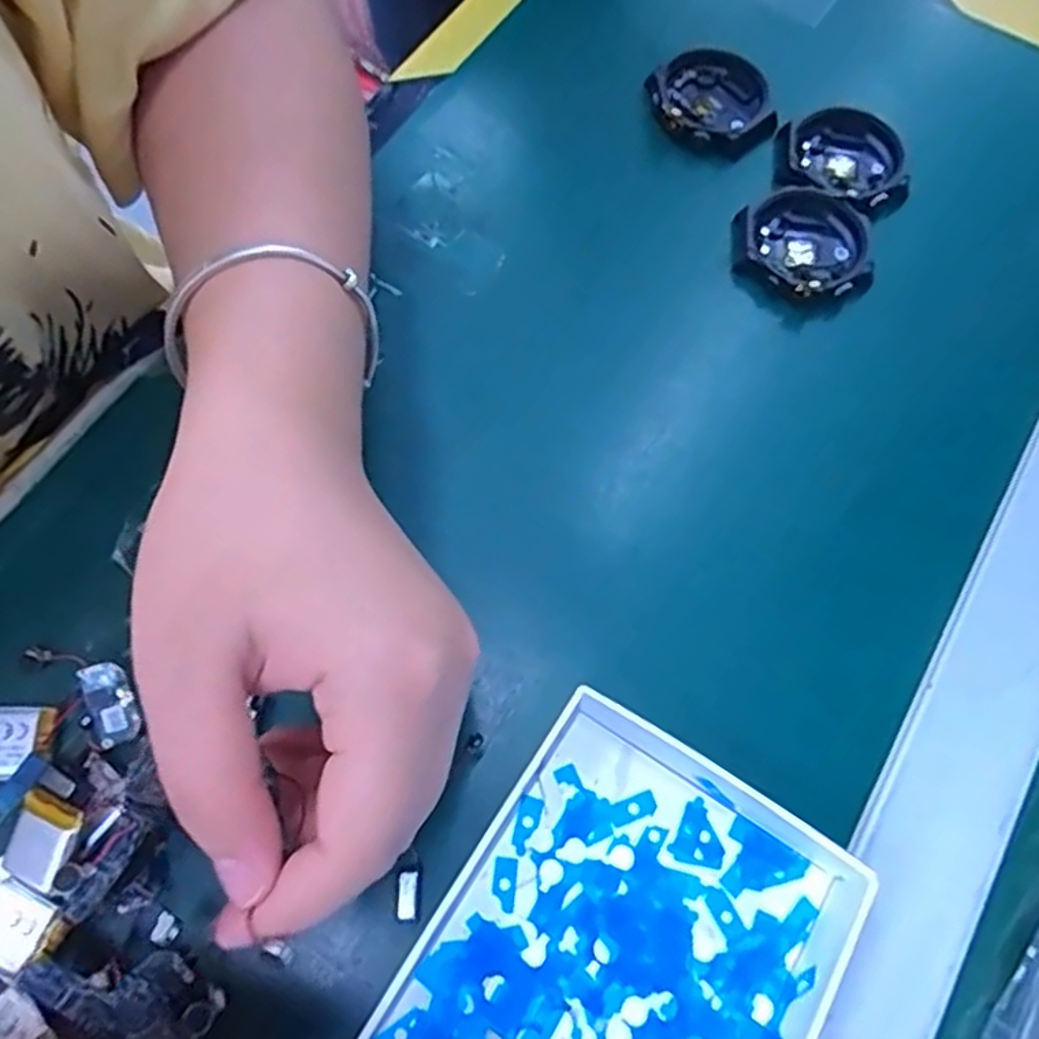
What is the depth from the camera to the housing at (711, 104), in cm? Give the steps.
Edges: (650, 110), (774, 110)
Physical span across the view ≈ 5.4 cm
Span in the image = 774 − 650 = 124 px
Focal length ≈ 810 px
Distance from the camera = focal length × physical span ÷ span in the image = 810 × 5.4 ÷ 124 = 35.3 cm
